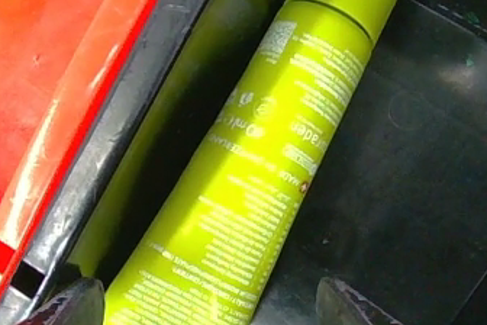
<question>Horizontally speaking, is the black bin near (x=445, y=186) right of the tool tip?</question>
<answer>Yes.</answer>
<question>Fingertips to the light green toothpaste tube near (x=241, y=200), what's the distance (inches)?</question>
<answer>Roughly 1.0 in.</answer>
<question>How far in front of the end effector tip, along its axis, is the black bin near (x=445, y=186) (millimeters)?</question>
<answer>Roughly 43 mm.</answer>
